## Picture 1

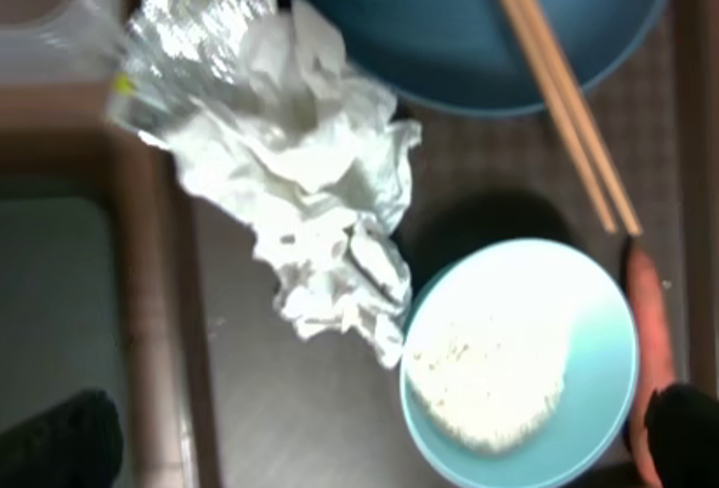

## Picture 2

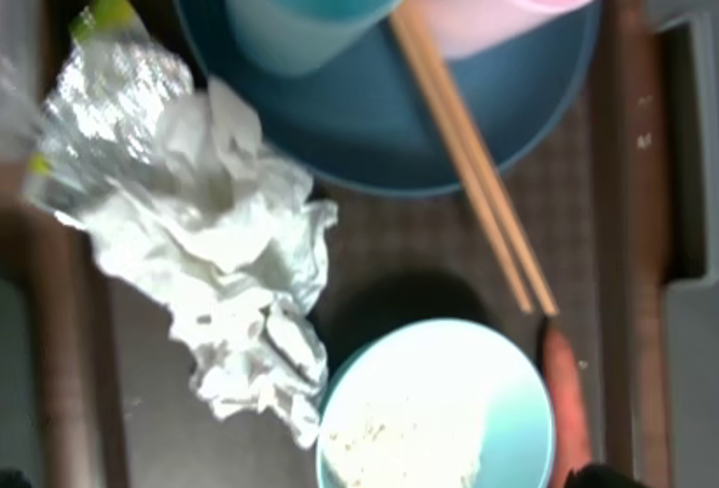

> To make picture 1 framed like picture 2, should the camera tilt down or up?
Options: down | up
up
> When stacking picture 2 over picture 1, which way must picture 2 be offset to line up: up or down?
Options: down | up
up
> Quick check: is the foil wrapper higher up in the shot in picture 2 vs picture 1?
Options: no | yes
no
